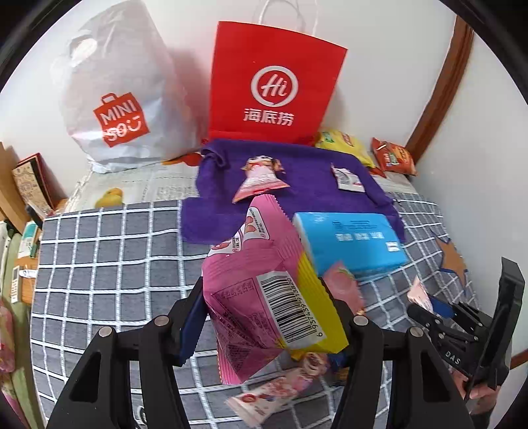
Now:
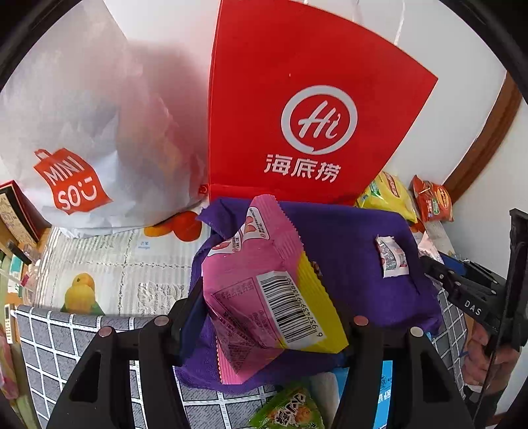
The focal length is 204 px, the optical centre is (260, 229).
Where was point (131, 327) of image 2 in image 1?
[151, 206]
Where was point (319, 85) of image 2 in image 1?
[272, 65]
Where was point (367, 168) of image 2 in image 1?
[312, 115]
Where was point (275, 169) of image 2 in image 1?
[250, 118]
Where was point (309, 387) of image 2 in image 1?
hidden
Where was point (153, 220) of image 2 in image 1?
[169, 157]
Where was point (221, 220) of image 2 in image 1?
[217, 148]
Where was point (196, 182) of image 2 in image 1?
[199, 135]
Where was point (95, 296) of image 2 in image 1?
[122, 199]
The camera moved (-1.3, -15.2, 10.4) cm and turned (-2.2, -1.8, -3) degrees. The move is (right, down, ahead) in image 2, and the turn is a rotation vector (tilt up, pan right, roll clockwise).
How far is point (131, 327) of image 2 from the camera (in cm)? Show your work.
Same point in image 1: (151, 206)
Lens distortion: too large to triangulate
Estimated depth ≈ 16.0 cm
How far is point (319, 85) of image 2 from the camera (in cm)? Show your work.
Same point in image 1: (272, 65)
Lens distortion: too large to triangulate
Estimated depth ≈ 14.6 cm
